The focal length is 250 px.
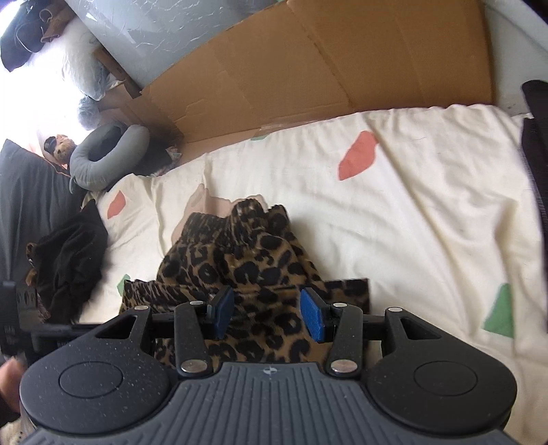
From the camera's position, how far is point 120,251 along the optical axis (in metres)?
0.48

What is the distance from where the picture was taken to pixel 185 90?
490mm

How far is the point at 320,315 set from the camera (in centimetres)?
9.3

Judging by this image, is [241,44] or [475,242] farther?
[241,44]

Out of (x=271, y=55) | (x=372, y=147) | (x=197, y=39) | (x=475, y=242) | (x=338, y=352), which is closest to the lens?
(x=338, y=352)

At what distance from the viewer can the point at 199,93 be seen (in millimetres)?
485

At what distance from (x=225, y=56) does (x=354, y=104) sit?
237 millimetres

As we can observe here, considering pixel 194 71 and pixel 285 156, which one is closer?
pixel 285 156

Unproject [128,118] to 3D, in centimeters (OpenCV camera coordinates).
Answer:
(-44.0, -34.9, 63.5)

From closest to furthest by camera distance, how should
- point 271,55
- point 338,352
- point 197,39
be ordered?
point 338,352 < point 271,55 < point 197,39

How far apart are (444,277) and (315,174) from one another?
202 millimetres

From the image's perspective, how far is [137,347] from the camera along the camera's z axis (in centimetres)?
5.8

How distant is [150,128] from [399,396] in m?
0.82

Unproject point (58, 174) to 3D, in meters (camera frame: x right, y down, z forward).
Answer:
(-0.690, -0.185, 0.588)

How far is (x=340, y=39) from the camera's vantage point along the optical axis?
9.68 inches

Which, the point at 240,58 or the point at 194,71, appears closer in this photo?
the point at 240,58

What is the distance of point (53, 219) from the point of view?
0.54 metres

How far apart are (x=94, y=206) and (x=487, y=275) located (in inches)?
31.23

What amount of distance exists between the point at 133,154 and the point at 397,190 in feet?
2.09

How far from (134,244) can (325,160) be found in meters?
0.40

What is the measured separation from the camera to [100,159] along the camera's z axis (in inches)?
24.15

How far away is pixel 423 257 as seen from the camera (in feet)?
0.59

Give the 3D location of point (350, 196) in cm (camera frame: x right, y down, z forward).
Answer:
(8.6, -3.8, 26.5)
